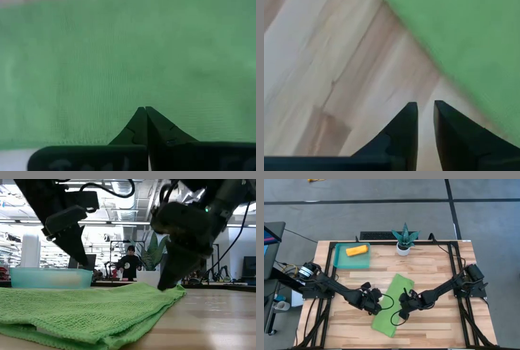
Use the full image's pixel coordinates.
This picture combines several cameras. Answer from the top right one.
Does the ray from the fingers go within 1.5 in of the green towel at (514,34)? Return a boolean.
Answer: False
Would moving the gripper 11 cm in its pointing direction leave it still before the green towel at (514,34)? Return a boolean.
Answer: False
